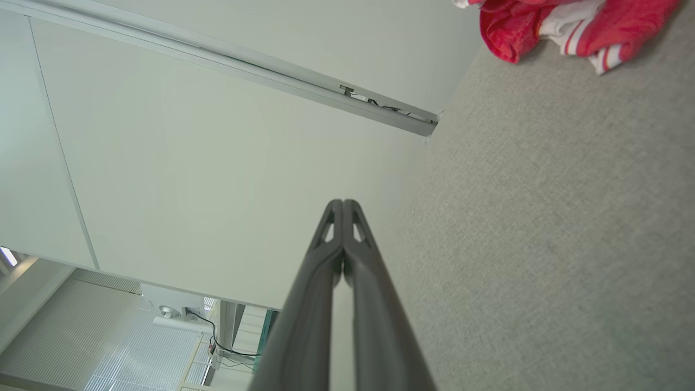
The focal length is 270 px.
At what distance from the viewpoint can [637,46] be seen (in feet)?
0.45

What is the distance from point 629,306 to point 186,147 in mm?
882

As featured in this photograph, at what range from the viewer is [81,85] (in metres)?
0.66

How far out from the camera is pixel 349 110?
678 millimetres

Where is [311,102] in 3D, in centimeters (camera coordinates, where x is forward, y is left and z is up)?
(66.7, 8.5, 22.3)

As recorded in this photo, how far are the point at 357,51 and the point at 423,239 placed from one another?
474mm

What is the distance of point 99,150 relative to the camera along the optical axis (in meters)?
0.77

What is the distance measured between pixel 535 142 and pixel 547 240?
0.08 metres

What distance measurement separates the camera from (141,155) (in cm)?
77.0

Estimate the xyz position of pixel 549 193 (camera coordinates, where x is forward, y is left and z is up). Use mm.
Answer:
(176, -138, -2)

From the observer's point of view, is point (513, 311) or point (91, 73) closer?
point (513, 311)

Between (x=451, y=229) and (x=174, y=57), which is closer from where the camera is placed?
(x=451, y=229)

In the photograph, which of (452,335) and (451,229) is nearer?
(452,335)

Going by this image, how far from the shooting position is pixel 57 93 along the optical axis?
0.67 m

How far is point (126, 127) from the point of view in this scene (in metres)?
0.72

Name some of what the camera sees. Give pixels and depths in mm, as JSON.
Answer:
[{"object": "garment", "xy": [569, 27], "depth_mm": 178}]

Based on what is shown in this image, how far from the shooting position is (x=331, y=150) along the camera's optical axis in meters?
0.74

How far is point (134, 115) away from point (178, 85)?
0.560 feet
